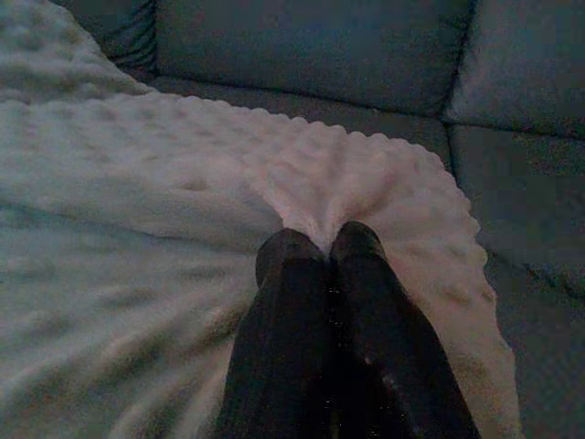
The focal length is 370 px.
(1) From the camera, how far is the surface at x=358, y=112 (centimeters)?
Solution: 61.0
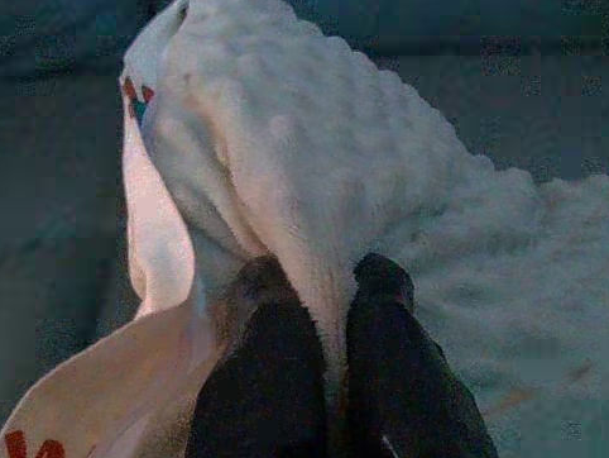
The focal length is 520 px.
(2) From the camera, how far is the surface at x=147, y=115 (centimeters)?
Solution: 12.8
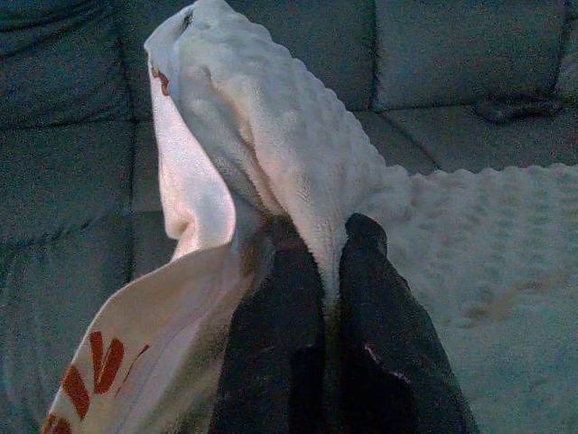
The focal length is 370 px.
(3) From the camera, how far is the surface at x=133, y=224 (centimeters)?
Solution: 50.4
